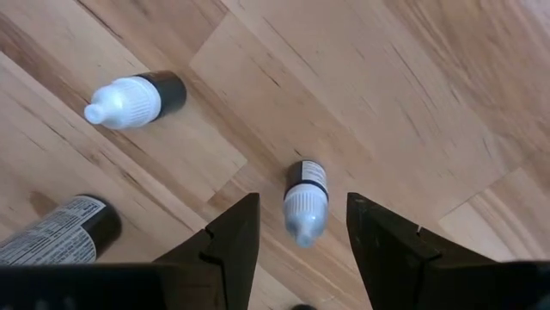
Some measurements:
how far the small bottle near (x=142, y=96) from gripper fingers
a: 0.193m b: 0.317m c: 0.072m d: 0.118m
c

